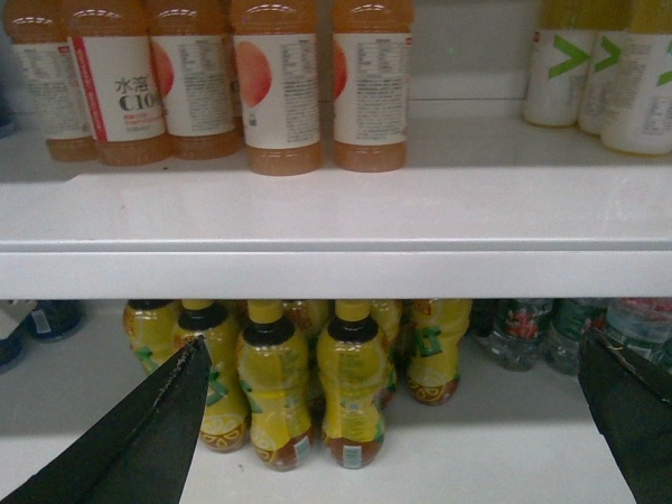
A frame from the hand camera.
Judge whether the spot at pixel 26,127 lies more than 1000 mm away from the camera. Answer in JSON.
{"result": false}

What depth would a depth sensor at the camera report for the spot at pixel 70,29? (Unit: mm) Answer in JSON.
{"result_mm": 362}

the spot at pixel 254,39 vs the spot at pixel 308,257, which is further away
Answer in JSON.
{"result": "spot at pixel 254,39"}

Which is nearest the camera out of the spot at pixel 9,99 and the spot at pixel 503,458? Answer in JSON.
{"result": "spot at pixel 503,458"}

